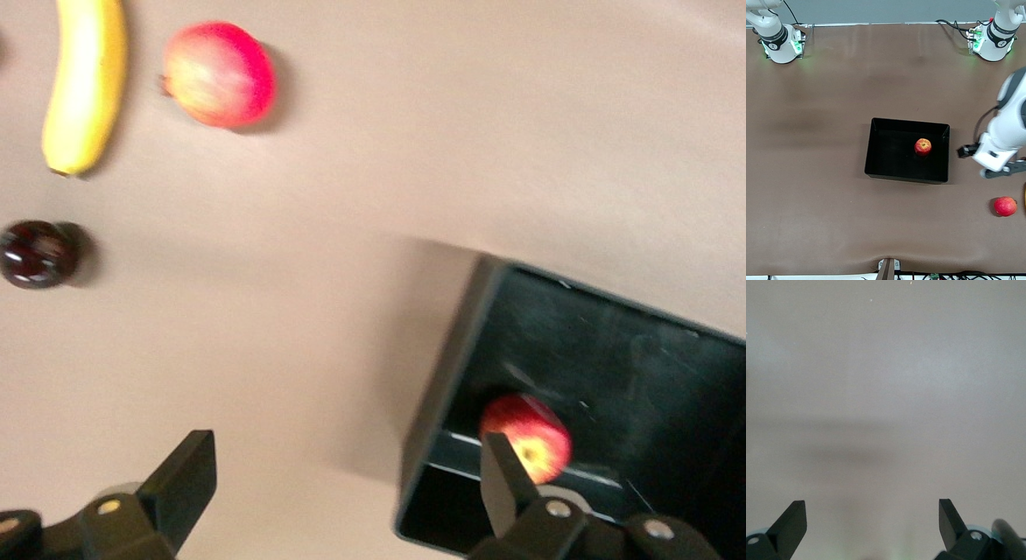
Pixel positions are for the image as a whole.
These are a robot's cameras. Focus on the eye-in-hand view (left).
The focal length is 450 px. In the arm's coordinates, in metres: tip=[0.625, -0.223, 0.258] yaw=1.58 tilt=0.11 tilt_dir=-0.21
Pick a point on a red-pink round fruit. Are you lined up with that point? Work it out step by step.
Red-pink round fruit: pixel (218, 74)
Spot straight below the gripper: (372, 296)
Gap right in the image ~ -0.103 m
Gap up in the image ~ 0.180 m
Image right, in the arm's axes = (cos(yaw), sin(yaw)) = (cos(1.58), sin(1.58)) = (-0.009, 1.000)
Image up, in the arm's axes = (-sin(yaw), cos(yaw)) = (-1.000, -0.009)
Move = gap right * image right + gap up * image up = -0.103 * (-0.009, 1.000) + 0.180 * (-1.000, -0.009) = (-0.179, -0.105) m
Goal = tip + move = (0.625, -0.223) + (-0.179, -0.105) = (0.446, -0.328) m
Distance to move = sqrt((-0.179)**2 + (-0.105)**2) = 0.208 m
Lined up (within 0.02 m)? 0.208 >= 0.02, so no
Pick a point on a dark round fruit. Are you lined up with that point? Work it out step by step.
Dark round fruit: pixel (39, 253)
Spot straight below the gripper: (372, 296)
Gap right in the image ~ -0.276 m
Gap up in the image ~ 0.052 m
Image right, in the arm's axes = (cos(yaw), sin(yaw)) = (cos(1.58), sin(1.58)) = (-0.009, 1.000)
Image up, in the arm's axes = (-sin(yaw), cos(yaw)) = (-1.000, -0.009)
Move = gap right * image right + gap up * image up = -0.276 * (-0.009, 1.000) + 0.052 * (-1.000, -0.009) = (-0.050, -0.276) m
Goal = tip + move = (0.625, -0.223) + (-0.050, -0.276) = (0.575, -0.499) m
Distance to move = sqrt((-0.050)**2 + (-0.276)**2) = 0.280 m
Lined up (within 0.02 m)? 0.280 >= 0.02, so no
